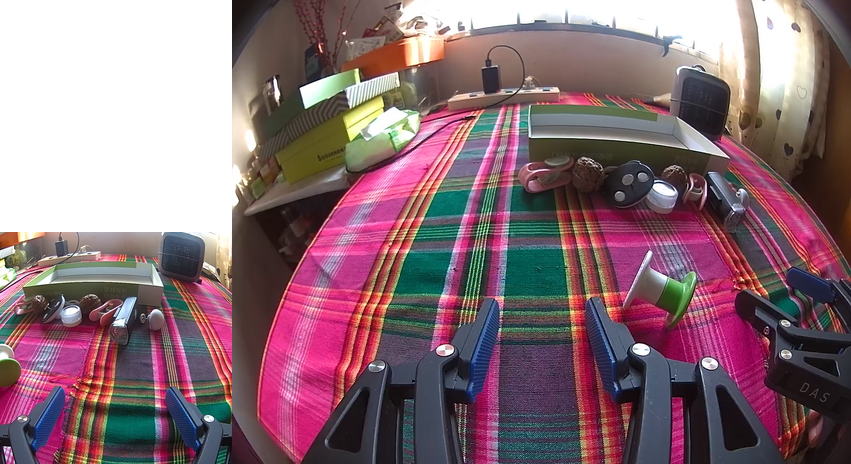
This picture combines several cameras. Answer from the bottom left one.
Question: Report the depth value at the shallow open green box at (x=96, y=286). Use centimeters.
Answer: Depth: 20.5cm.

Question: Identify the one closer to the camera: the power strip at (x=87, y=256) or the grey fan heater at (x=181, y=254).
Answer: The grey fan heater is the nearer one.

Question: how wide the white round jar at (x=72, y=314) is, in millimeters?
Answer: Somewhere near 27mm.

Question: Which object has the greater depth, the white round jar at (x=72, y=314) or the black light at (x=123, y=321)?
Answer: I'd go with the white round jar.

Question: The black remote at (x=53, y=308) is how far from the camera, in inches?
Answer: Somewhere near 7.2in.

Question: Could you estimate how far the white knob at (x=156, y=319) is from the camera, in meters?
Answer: It's about 0.170m away.

